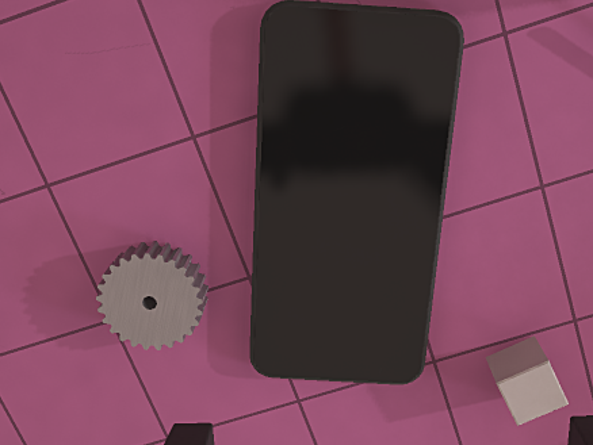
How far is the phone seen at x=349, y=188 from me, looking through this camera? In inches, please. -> 10.4 inches
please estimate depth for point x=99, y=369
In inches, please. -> 11.9 inches
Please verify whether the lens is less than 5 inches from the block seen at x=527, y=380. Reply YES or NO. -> NO
